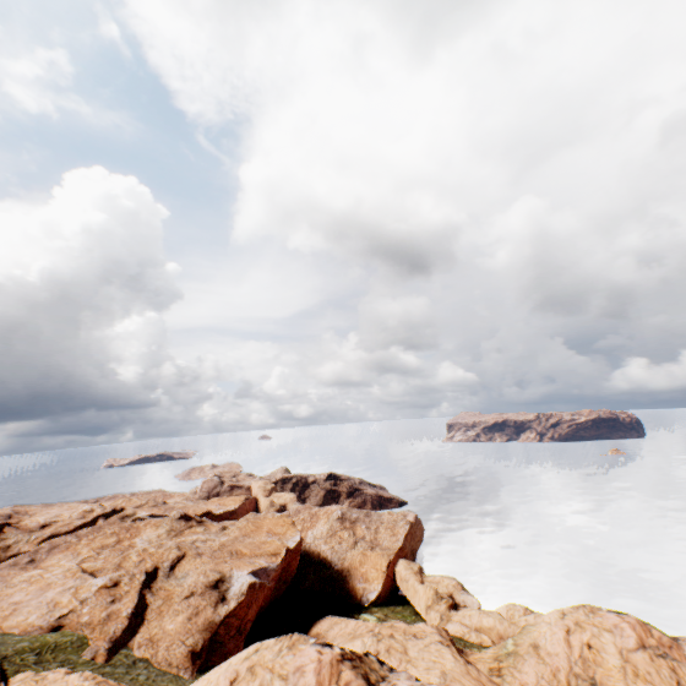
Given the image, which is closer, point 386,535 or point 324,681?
point 324,681

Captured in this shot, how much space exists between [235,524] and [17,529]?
3961 centimetres

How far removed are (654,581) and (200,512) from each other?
7320 cm

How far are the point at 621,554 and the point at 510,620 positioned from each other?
3284cm

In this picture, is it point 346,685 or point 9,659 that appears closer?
point 346,685

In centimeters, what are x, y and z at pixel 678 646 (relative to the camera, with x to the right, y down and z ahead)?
(2496, 2297, 2888)

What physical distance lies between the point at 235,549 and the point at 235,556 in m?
1.46

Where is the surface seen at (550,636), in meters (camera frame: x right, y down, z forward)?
(16.35, 23.53, 30.41)

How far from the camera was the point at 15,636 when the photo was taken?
30.6 meters

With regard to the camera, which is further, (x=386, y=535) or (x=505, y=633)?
(x=386, y=535)

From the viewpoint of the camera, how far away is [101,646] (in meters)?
30.1

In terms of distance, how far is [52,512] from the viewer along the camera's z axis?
74560 millimetres

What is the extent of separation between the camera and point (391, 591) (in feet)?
175

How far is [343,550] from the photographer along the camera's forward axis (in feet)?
200

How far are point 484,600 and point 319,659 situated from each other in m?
40.5

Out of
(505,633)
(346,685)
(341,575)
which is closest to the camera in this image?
(346,685)

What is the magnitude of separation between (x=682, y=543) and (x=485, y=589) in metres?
40.2

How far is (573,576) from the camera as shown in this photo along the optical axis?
58028 millimetres

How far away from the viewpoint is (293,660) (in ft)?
72.5

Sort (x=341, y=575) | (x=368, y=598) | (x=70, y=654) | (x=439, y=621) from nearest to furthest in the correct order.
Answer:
(x=70, y=654)
(x=439, y=621)
(x=368, y=598)
(x=341, y=575)

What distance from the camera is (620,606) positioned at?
162 ft

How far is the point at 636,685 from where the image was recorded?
26.3 meters

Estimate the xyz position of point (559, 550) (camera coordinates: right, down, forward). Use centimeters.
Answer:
(3752, 3695, 6760)
